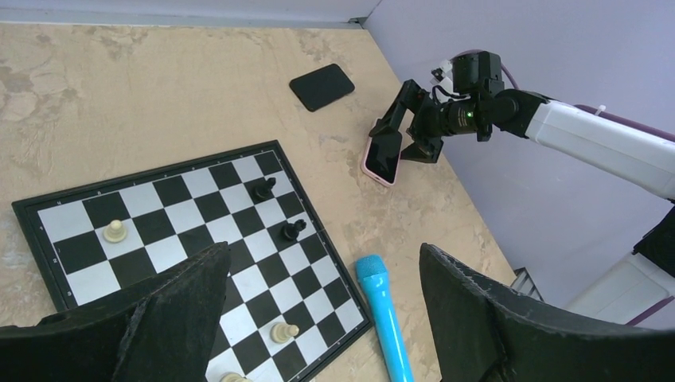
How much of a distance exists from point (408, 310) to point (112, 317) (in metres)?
0.551

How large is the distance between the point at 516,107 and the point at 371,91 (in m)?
0.359

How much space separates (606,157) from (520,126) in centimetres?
10.6

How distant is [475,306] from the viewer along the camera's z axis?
8.6 centimetres

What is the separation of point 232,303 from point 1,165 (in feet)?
0.909

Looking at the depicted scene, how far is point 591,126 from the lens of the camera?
1.372 ft

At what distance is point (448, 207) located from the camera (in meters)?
0.749

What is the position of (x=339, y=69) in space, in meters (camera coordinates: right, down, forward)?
(-0.007, -0.260, 0.715)

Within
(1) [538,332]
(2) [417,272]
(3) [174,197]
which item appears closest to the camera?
(1) [538,332]

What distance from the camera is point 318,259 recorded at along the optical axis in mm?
491

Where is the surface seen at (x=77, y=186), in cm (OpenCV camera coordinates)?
(-29.8, -0.8, 37.9)

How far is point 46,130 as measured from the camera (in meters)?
0.383

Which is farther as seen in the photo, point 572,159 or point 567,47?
point 572,159

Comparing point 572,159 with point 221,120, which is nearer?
point 221,120

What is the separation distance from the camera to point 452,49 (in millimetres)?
764

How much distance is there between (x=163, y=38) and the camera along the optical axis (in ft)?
1.698

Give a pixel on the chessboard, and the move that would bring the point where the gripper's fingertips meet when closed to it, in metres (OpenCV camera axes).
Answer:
[322,258], offset (-0.021, 0.069, 0.347)

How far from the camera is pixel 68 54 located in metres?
0.431
